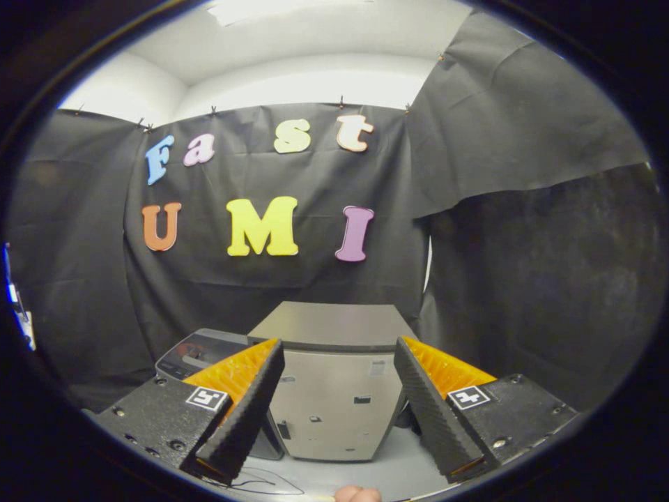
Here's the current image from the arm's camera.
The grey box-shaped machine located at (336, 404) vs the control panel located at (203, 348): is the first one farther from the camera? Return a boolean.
False
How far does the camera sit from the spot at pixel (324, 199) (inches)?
About 42.0 in from the camera.
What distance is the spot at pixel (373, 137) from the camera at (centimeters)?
Roughly 105.8 cm.
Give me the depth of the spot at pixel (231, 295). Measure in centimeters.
Around 108.1 cm.
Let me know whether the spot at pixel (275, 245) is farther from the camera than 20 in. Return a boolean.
True
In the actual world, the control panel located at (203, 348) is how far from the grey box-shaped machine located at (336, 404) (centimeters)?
It comes to 54.7 cm.
